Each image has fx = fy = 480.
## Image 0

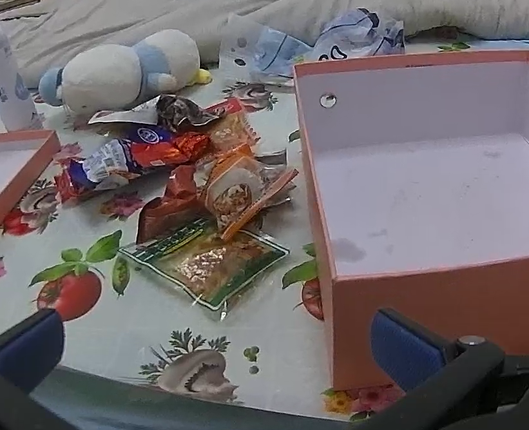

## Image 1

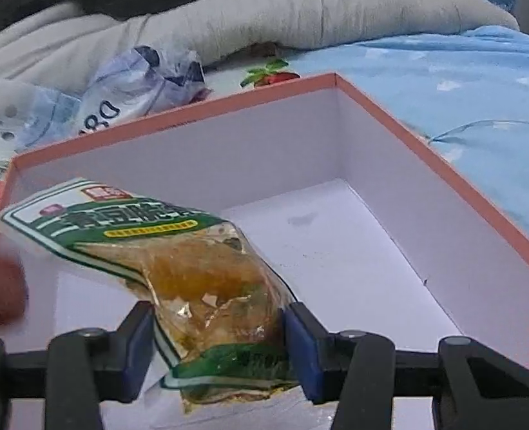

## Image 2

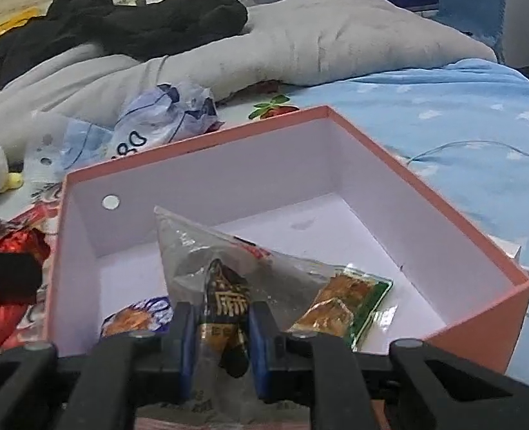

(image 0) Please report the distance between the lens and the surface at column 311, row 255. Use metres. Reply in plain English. Looks like 0.453 m.
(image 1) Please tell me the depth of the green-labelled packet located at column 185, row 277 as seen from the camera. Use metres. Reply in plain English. About 0.136 m.
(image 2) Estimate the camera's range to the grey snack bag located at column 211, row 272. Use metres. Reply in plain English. Estimated at 0.151 m.
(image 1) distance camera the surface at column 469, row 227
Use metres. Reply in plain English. 0.279 m or so.
